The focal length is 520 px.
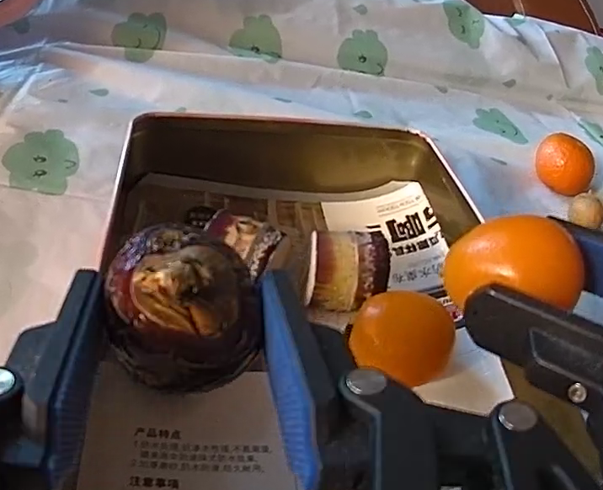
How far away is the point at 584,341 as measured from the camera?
103mm

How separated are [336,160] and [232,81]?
14.1 cm

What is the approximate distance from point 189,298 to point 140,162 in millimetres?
154

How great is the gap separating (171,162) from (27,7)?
0.648ft

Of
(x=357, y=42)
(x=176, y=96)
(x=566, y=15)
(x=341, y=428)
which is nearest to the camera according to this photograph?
(x=341, y=428)

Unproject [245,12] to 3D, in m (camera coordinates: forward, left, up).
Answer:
(0.396, 0.042, 0.193)

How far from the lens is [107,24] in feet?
1.186

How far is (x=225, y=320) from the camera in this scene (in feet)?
0.352

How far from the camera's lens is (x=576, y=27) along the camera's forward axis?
1186mm

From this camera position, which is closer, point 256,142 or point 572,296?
point 572,296

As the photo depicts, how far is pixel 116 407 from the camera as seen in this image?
0.526 ft

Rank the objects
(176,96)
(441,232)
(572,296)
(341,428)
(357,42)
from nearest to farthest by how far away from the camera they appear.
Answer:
(341,428)
(572,296)
(441,232)
(176,96)
(357,42)

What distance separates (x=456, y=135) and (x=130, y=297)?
31.3 centimetres

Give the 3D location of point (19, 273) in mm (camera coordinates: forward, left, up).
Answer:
(193, 116, -15)

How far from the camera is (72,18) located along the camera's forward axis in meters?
0.358

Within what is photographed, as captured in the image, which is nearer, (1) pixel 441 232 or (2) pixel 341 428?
(2) pixel 341 428

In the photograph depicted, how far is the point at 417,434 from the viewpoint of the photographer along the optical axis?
7.5 centimetres

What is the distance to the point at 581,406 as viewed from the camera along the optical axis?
0.330ft

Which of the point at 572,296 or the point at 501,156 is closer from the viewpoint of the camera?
the point at 572,296

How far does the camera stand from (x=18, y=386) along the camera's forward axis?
7.2 cm

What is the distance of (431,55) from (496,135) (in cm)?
10.5

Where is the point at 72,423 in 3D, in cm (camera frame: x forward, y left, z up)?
(7.8, 3.7, -3.2)

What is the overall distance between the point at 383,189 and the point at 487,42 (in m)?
0.263
